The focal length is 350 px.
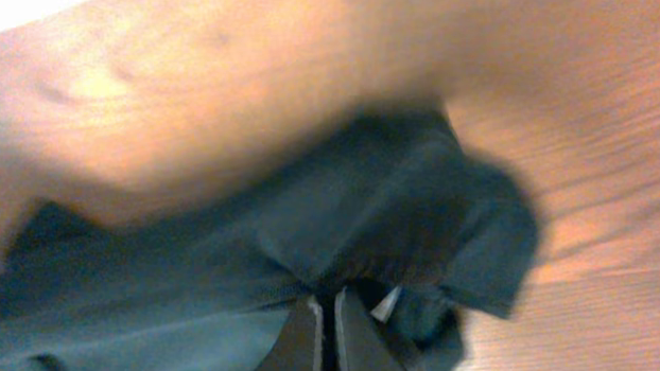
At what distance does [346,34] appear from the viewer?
0.907 feet

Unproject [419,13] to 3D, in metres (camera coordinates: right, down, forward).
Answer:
(0.069, -0.133, 0.264)

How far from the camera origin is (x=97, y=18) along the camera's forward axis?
33.4cm

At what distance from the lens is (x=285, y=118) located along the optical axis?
0.938 ft

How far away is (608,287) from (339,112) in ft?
0.736

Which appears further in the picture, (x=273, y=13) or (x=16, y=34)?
(x=16, y=34)

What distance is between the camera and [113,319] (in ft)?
0.942

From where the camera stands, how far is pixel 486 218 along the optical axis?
0.241 meters

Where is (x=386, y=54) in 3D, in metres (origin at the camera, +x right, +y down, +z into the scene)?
(0.045, -0.103, 0.269)

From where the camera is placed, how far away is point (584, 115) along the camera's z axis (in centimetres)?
23.7

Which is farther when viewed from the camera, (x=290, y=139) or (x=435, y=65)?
(x=290, y=139)

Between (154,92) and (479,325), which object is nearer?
(479,325)

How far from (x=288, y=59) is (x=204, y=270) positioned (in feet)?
0.616

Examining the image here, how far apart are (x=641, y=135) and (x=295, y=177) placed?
242 millimetres

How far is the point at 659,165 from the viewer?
22.7 centimetres

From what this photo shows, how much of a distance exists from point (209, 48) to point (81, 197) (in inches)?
7.60

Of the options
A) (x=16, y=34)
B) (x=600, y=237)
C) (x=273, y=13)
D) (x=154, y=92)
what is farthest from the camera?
(x=16, y=34)

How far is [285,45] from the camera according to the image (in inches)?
11.34

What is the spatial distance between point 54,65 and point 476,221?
42.4 cm

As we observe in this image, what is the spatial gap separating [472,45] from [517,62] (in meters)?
0.034

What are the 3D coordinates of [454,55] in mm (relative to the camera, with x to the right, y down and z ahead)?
(94, -98, 258)

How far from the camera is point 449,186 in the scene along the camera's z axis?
245 mm

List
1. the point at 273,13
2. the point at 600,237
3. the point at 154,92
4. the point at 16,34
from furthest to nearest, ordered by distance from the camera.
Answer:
the point at 16,34
the point at 154,92
the point at 273,13
the point at 600,237
